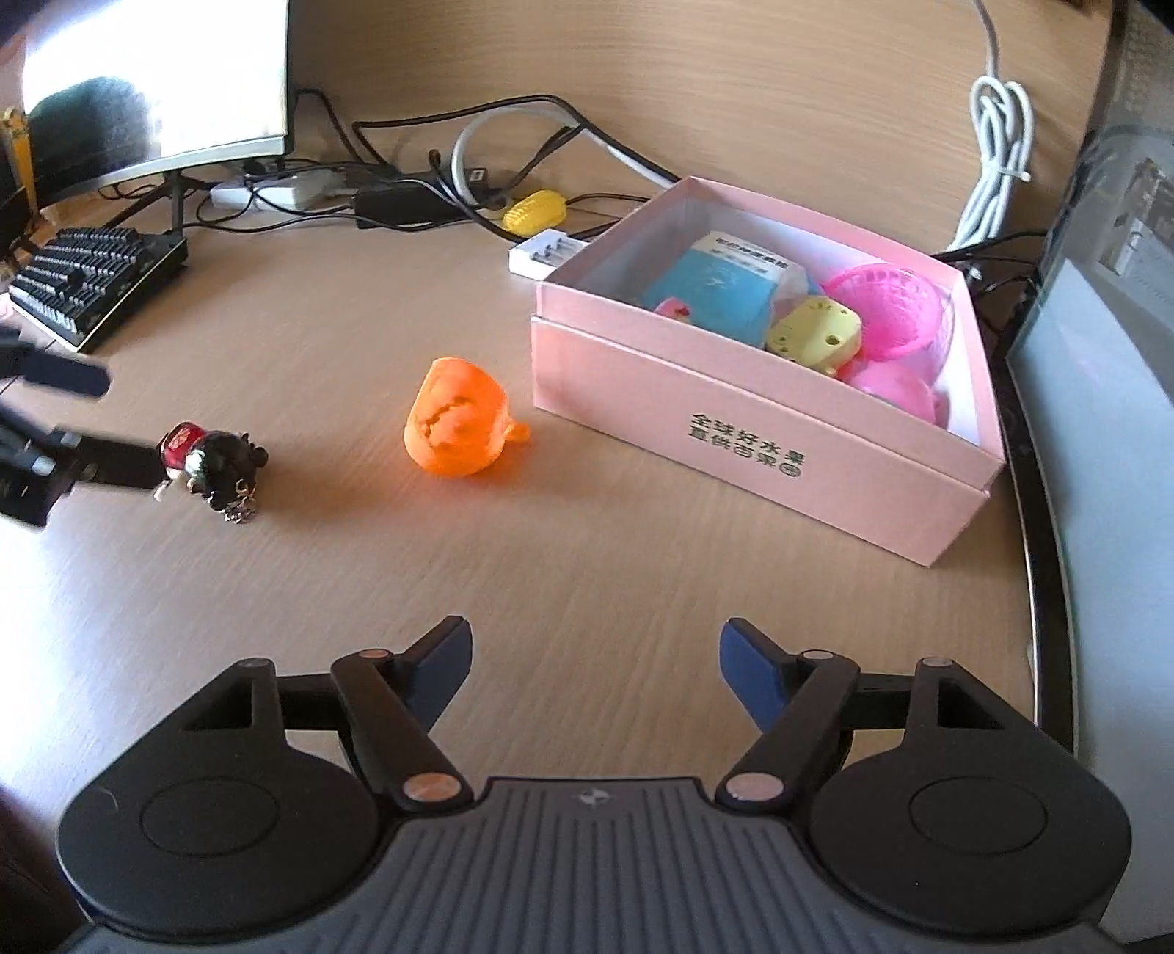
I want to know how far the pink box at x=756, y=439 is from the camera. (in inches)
Approximately 8.1 in.
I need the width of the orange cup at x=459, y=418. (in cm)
Approximately 4.8 cm.
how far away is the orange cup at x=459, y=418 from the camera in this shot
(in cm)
Approximately 20.8 cm.
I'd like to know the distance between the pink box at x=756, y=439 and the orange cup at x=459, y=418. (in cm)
Approximately 11.8 cm.
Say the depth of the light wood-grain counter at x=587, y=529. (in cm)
Approximately 21.5 cm.
